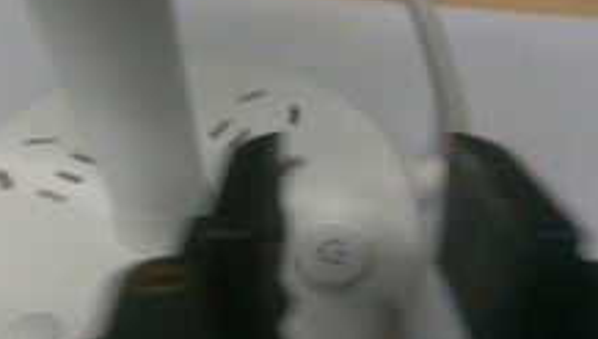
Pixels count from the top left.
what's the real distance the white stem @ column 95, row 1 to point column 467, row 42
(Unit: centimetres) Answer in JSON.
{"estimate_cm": 16.8}

